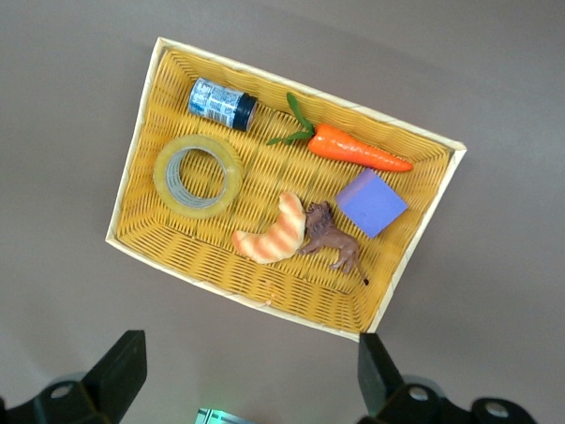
Query: Camera distance of the surface at [94, 139] (cm)?
Result: 52.1 cm.
Query: When you look at this picture and think about how far things are from the camera, which would you say is nearer, the surface at [302, 358] or the surface at [173, 5]?
Result: The surface at [173, 5].
Query: So how far away from us is the surface at [471, 348] in this picture (cm)?
Result: 55.2 cm.
Query: The surface at [471, 348] from the surface at [94, 139], distance (cm)?
Result: 64.5 cm.
Query: depth from camera for the surface at [138, 283]
Measure in cm.
Result: 57.1 cm.
